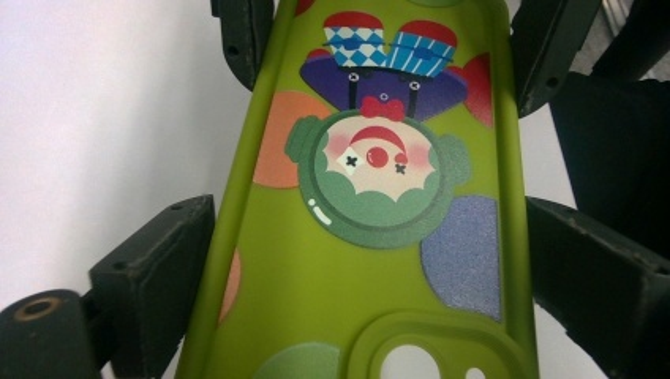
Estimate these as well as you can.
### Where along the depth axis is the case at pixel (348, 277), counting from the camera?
8 cm

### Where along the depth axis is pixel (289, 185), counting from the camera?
9 cm

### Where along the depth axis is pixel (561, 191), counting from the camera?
18 cm

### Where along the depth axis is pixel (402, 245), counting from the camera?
8 cm

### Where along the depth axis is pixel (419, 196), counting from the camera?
8 cm

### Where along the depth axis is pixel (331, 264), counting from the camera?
8 cm

